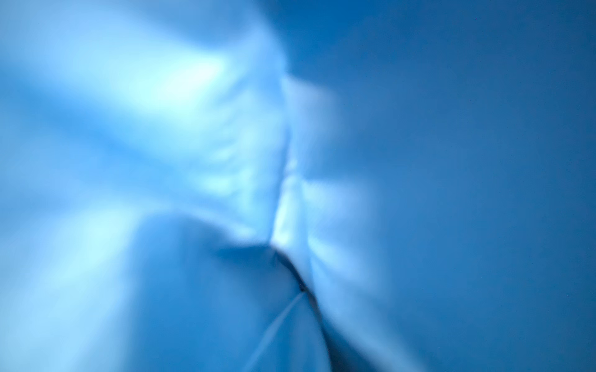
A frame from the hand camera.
Q1. depth from camera for the surface at (298, 297)
In meters, please. Leave out the unit.
A1. 0.085

Q2. Work out how far the surface at (309, 314) is from the camera's viewpoint. In meters, please. Leave out the unit.
A2. 0.077

Q3. How far from the surface at (289, 298) is the surface at (309, 314) (meters)? Leave out the unit.
A3. 0.011

Q4. What's the distance between the surface at (289, 290) and the surface at (282, 328) (meters)? Leave out the unit.
A4. 0.011

Q5. Checking: how far is the surface at (307, 335) from my camera right now (meters)? Leave out the unit.
A5. 0.066

Q6. How far from the camera would you say the surface at (289, 298) is (meters)? Leave out the unit.
A6. 0.073

